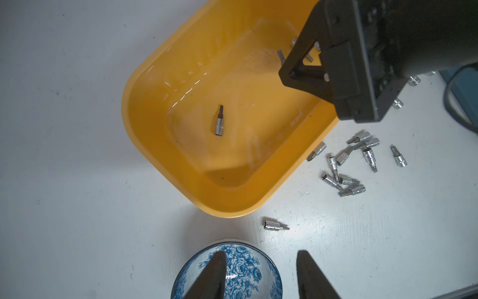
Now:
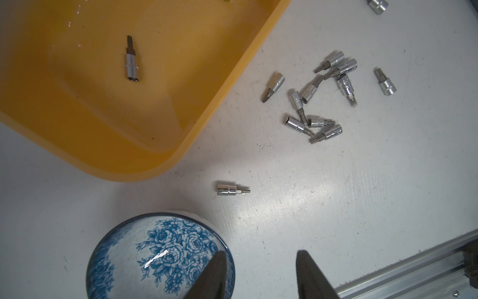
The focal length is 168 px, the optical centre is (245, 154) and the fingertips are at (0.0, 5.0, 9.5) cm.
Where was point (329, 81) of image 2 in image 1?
[357, 151]
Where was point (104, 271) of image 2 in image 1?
[182, 283]
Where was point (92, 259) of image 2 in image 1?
[180, 272]
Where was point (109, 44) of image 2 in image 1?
[206, 108]
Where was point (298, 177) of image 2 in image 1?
[327, 222]
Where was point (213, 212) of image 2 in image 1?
[257, 242]
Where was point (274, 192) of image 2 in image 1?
[307, 232]
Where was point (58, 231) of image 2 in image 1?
[133, 243]
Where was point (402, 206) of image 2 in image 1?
[408, 257]
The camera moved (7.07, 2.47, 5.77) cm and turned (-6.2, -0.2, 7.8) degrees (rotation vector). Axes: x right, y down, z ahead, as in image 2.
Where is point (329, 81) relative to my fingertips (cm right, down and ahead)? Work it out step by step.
Match in image 1: (357, 151)
Lens distortion: small, but non-square pixels can throw off triangulation
Estimated depth ≈ 20.0 cm
Right of the camera ≈ 9.9 cm
Down from the camera ≈ -8.1 cm
From the fingertips = (right, down, depth) − fingertips = (9.9, -8.1, 20.0) − (0.0, 5.0, 9.5) = (9.9, -13.1, 10.5) cm
Would the fingertips close on that exact spot? no
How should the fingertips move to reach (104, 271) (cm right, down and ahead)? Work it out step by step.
Match in image 1: (182, 283)
Lens distortion: small
Without the rotation = (182, 283) rotated by (6.2, 0.2, -7.8) degrees = (203, 263)
Shift in x = 203 − 104 = 99 px
Pixels from centre = 203 − 245 = -42 px
Depth = (focal length × move right − pixels from centre × move ahead) ÷ shift = (168 × 7.07 − (-42) × 5.77) ÷ 99 = (1187.76 − (-242.34)) ÷ 99 = 1430.1 ÷ 99 = 14.4 cm
Right of the camera ≈ -12.2 cm
Down from the camera ≈ 9.4 cm
From the fingertips = (right, down, depth) − fingertips = (-12.2, 9.4, 14.4) − (0.0, 5.0, 9.5) = (-12.2, 4.4, 4.9) cm
Would the fingertips close on that exact spot? no
